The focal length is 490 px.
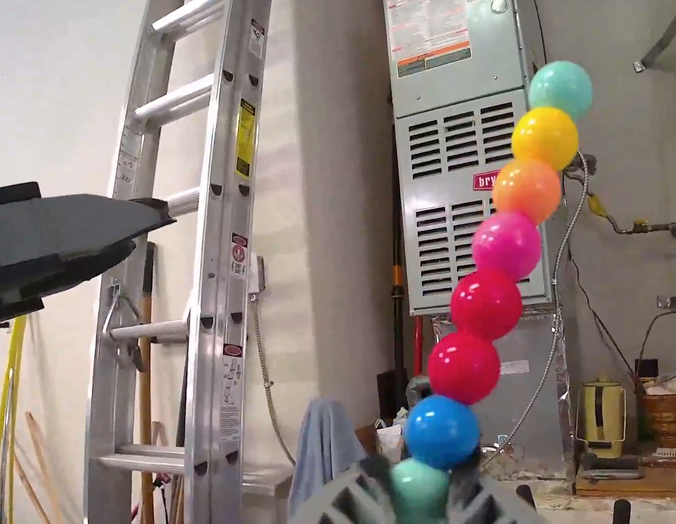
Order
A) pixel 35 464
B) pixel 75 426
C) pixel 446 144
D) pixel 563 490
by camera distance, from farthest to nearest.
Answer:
1. pixel 35 464
2. pixel 75 426
3. pixel 446 144
4. pixel 563 490

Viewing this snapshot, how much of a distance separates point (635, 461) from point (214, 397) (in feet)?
3.253

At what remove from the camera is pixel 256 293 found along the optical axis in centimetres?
141.4

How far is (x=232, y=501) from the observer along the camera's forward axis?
1001mm

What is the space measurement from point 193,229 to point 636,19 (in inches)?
69.25

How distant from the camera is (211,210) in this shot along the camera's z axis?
3.688 feet

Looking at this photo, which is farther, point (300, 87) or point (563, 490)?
point (300, 87)

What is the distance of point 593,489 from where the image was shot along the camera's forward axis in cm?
96.0

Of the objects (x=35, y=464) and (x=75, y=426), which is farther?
(x=35, y=464)

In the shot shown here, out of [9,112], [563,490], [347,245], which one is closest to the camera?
[563,490]

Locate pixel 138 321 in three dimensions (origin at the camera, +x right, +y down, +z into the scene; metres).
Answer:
(-0.518, 0.144, 1.294)

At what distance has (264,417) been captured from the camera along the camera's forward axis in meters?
1.398

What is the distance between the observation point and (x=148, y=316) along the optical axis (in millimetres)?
1624

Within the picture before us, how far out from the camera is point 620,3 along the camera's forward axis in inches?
67.81

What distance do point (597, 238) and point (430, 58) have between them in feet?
2.966

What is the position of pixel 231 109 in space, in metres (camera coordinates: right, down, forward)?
(-0.256, -0.367, 1.234)

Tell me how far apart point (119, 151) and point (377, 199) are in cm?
85.9

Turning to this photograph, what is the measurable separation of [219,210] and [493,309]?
42.50 inches

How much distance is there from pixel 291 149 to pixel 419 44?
1.455 feet

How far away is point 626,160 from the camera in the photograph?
1661 millimetres

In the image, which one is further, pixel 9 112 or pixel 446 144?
pixel 9 112

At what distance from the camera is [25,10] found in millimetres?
2336

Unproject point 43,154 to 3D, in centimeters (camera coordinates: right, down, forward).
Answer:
(-121.2, -45.3, 207.0)
